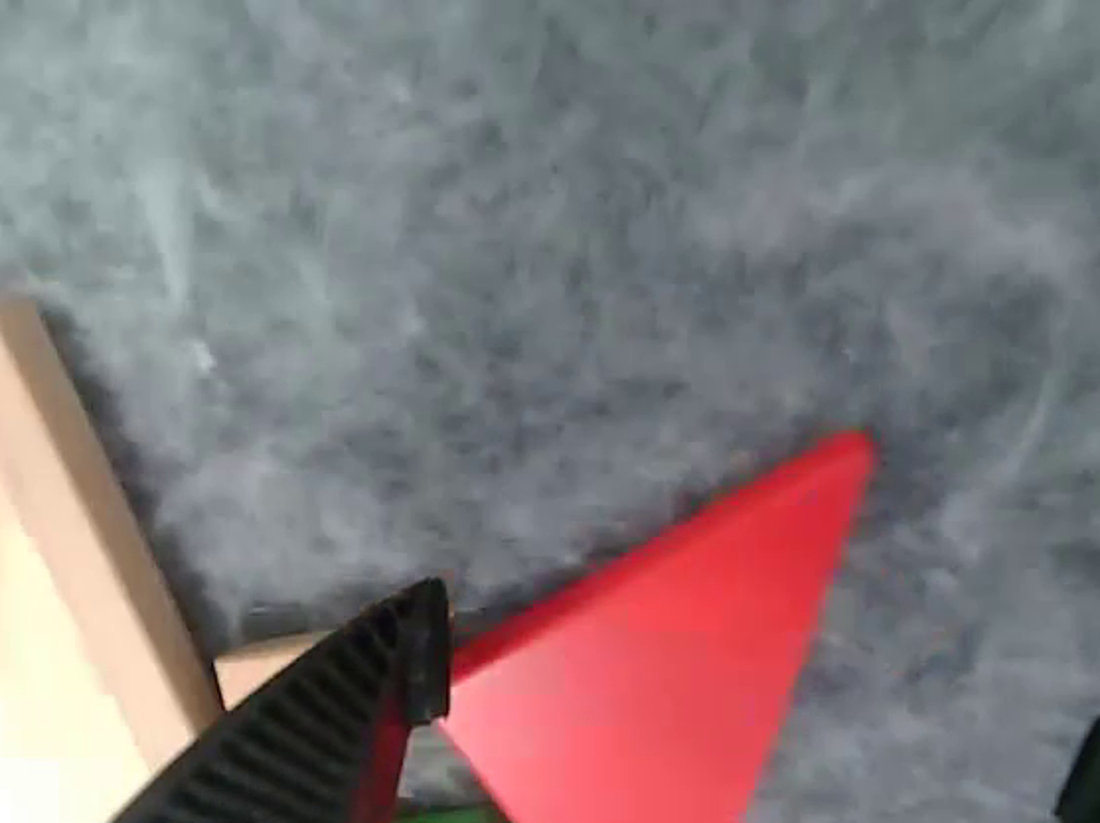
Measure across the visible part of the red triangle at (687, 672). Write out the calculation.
Real size ≈ 3.9 cm
Opposite edges: (523, 612), (786, 709)
Size in the image = √((786 − 523)² + (709 − 612)²) = 280 px
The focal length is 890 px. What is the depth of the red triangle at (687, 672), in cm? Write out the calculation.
Distance from the camera = focal length × real size / size in the image = 890 × 3.9 / 280 = 12.4 cm
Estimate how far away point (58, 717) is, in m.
0.140
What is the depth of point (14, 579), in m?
0.131
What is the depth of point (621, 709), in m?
0.127
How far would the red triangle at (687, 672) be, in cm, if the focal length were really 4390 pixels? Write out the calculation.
Distance from the camera = focal length × real size / size in the image = 4390 × 3.9 / 280 = 61.1 cm
